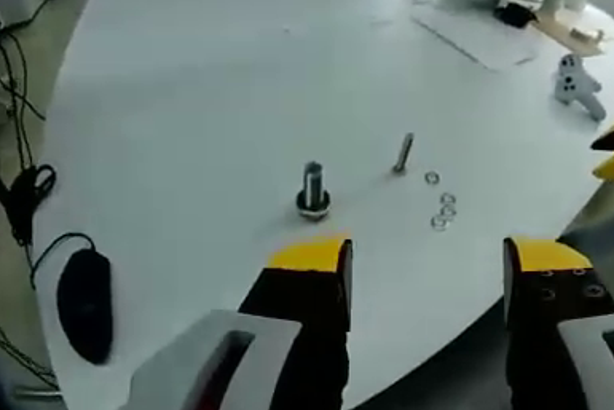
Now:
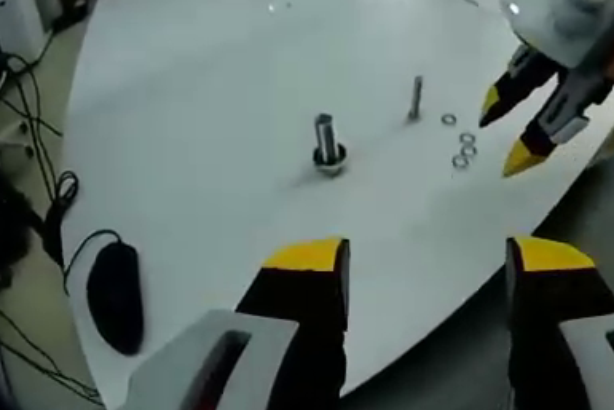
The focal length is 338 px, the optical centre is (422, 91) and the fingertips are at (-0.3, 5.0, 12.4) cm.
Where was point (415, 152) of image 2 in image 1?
[397, 206]
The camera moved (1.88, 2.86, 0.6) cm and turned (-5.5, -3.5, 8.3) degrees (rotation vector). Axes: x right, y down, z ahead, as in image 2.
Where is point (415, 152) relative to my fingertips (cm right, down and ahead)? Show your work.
Same point in image 1: (397, 206)
Lens distortion: too large to triangulate
Depth by eye: about 37.2 cm
Right of the camera = (x - centre x) * depth / focal length = (415 - 422) * 37.2 / 338 = -0.8 cm
Down from the camera = (y - centre y) * depth / focal length = (152 - 91) * 37.2 / 338 = 6.7 cm
From the fingertips = (right, down, depth) - fingertips = (-0.8, 6.7, 37.2) - (-0.3, 5.0, 12.4) = (-0.5, 1.7, 24.8) cm
Would the fingertips close on that exact spot? no
